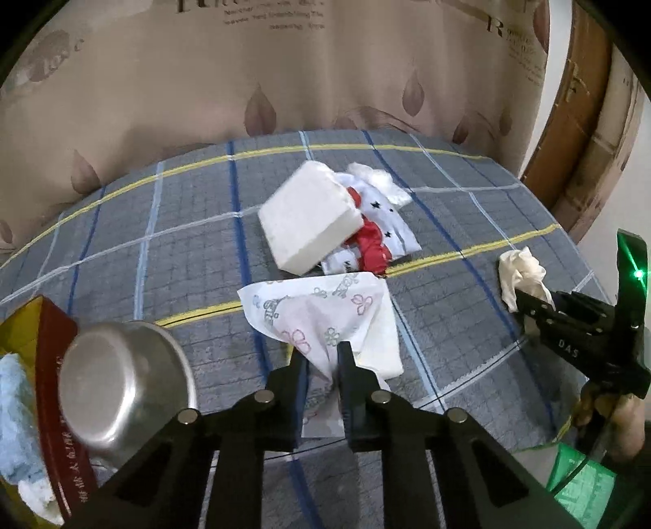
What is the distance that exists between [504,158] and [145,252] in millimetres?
681

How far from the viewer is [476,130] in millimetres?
418

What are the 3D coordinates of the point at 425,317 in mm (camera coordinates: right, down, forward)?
(84, 29, 186)

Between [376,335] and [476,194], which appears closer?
[376,335]

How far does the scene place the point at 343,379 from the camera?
91 millimetres

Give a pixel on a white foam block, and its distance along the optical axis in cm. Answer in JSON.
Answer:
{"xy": [309, 219], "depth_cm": 17.4}

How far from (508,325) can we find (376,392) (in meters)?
0.188

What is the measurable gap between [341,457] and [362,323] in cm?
8.6

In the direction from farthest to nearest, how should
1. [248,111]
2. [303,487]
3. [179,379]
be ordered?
[248,111] → [179,379] → [303,487]

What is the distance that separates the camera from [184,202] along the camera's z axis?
0.815 feet

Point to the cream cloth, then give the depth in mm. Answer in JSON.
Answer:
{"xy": [520, 268], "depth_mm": 191}

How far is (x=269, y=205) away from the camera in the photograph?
0.682 feet

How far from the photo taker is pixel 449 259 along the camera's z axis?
0.225 metres

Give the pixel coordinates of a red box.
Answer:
(53, 366)

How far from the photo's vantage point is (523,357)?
16.4cm

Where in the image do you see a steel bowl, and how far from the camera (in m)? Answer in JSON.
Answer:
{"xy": [121, 378], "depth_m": 0.102}

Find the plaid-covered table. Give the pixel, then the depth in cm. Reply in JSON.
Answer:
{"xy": [162, 243], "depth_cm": 21.3}

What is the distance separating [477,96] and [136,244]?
644mm

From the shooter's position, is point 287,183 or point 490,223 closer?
point 287,183

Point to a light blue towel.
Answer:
[16,407]

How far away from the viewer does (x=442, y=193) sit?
0.296 metres

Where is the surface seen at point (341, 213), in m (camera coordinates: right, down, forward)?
(0.014, -0.045, 0.163)

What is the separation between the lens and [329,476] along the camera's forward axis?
116 millimetres
